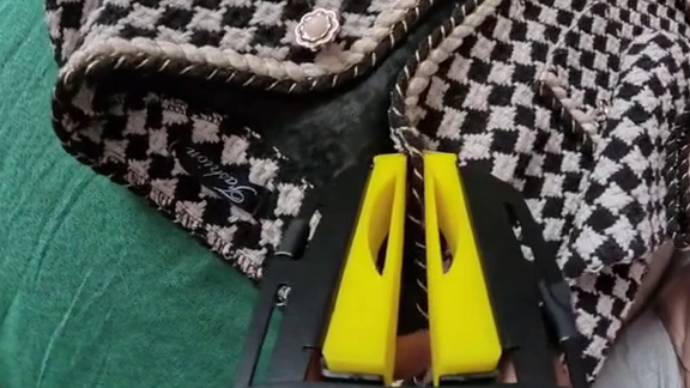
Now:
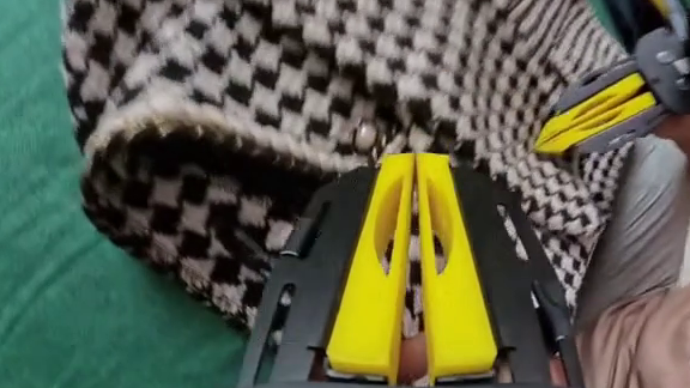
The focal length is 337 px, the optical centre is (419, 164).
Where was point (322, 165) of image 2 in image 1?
[269, 73]
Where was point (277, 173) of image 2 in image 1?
[225, 87]
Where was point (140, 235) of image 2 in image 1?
[117, 163]
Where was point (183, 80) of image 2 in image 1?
[119, 20]
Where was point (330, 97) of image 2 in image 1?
[281, 0]
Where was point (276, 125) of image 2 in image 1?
[216, 39]
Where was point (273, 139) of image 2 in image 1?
[209, 53]
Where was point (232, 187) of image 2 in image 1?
[183, 107]
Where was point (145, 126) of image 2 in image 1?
[82, 66]
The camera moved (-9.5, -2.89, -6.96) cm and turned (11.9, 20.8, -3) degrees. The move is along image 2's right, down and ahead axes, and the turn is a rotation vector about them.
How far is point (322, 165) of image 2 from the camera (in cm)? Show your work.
In image 1: (269, 73)
Lens distortion: too large to triangulate
Estimated depth: about 23.5 cm
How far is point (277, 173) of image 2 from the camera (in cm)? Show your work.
In image 1: (225, 87)
Lens distortion: too large to triangulate
Estimated depth: about 21.8 cm
